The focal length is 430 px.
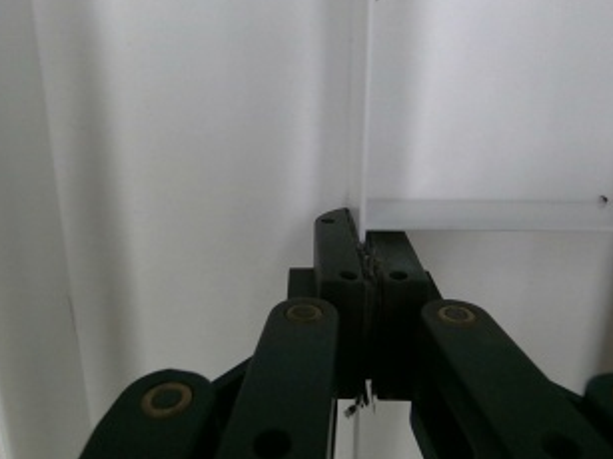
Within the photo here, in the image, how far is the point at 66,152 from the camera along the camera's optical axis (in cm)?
17.8

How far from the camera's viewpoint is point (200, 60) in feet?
0.554

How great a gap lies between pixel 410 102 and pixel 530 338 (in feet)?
0.359

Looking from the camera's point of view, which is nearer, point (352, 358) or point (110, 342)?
point (352, 358)

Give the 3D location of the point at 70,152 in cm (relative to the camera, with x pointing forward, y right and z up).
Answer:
(17.8, -9.6, 3.1)

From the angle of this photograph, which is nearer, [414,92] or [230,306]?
[414,92]

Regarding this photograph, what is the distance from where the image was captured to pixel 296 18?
0.537ft

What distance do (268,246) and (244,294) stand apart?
0.024 m

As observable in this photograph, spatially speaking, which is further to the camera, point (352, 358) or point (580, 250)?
point (580, 250)

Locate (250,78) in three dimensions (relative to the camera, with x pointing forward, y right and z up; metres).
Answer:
(0.169, -0.022, 0.059)

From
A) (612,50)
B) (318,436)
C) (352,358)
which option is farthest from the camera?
(612,50)

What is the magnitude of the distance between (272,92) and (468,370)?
136 millimetres

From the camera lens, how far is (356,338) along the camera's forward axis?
0.085 m

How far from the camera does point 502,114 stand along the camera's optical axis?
0.164 metres

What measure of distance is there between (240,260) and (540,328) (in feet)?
0.420

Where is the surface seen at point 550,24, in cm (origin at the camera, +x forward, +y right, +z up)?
(15.8, 9.1, 7.7)

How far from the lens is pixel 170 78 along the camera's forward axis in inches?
6.73

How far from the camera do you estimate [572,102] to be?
6.40 inches

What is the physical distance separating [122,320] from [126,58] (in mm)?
109

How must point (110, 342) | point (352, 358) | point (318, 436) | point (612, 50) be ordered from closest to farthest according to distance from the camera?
point (318, 436), point (352, 358), point (612, 50), point (110, 342)

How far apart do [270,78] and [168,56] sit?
1.60 inches

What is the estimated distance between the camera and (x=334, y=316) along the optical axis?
0.243 feet

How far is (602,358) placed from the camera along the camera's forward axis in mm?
179
